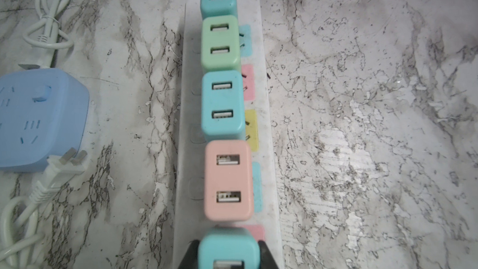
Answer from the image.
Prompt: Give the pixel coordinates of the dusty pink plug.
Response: (228, 180)

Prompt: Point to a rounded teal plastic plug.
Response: (228, 266)

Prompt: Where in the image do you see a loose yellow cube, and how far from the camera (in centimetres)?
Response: I'd need a view that shows the loose yellow cube, and this one doesn't.

